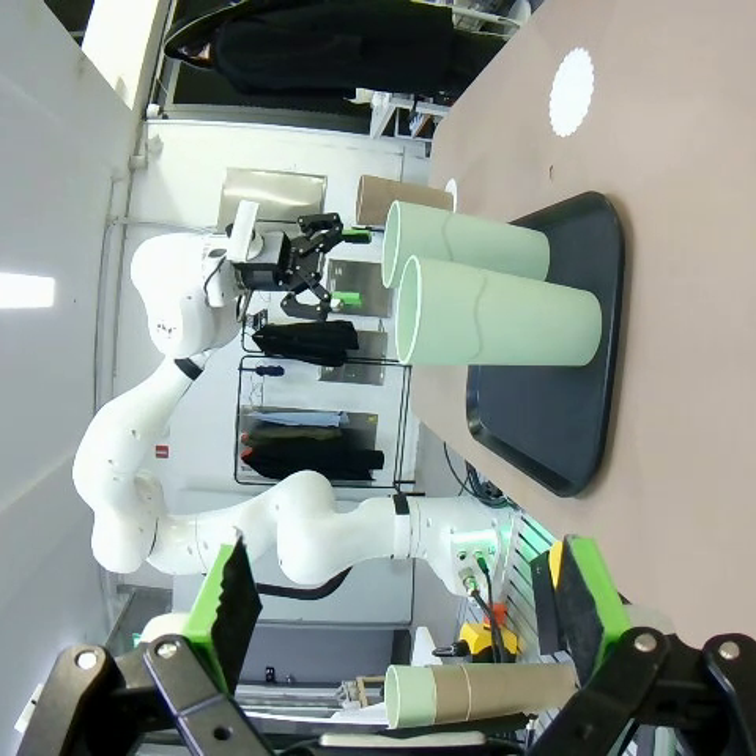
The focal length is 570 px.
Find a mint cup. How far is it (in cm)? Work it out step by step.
Position in the image: (459, 314)
Edges: (498, 272), (498, 363)
Span in the image = 363 - 272 = 91 px
True span ≈ 7.2 cm
Depth = focal length × true span / span in the image = 570 × 7.2 / 91 = 45.1 cm
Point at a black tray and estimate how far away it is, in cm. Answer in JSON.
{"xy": [539, 416], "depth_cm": 55.9}
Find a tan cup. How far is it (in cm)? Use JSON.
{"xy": [375, 196], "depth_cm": 89.0}
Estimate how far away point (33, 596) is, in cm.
272.4
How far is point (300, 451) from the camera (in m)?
4.03
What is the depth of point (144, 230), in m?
4.03
